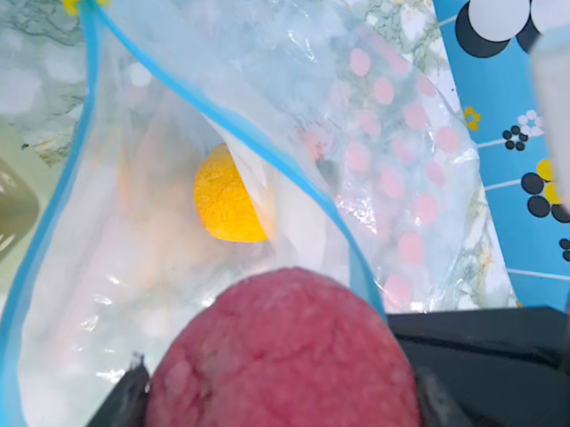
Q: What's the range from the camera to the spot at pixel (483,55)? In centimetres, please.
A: 68.6 centimetres
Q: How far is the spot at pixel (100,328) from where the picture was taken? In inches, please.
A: 12.5 inches
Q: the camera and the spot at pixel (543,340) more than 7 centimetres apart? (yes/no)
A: yes
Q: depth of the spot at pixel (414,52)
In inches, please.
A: 23.7 inches
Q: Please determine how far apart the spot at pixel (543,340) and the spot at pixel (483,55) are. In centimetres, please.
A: 63.9 centimetres
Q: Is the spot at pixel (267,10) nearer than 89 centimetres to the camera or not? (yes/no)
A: yes
